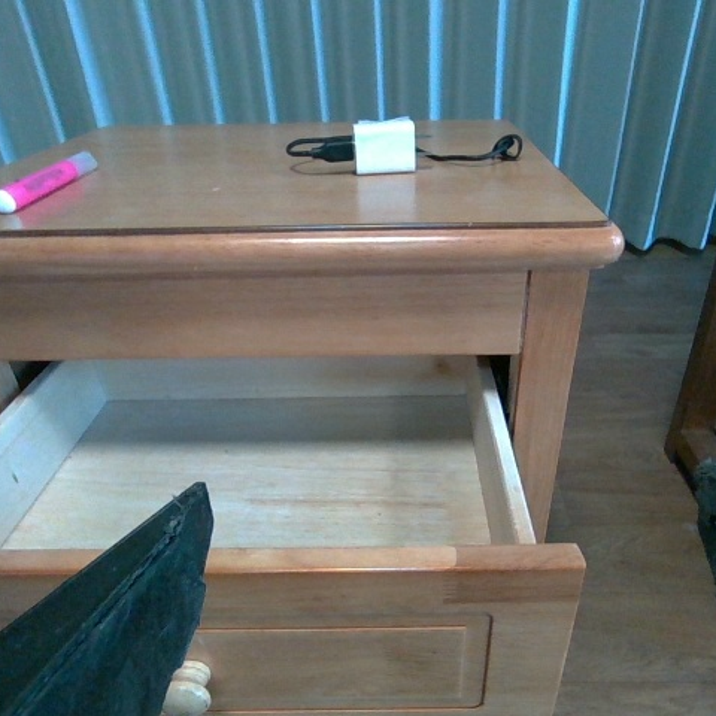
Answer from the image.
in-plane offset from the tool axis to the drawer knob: Left 103 mm / down 196 mm
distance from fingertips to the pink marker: 413 mm
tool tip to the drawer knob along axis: 85 mm
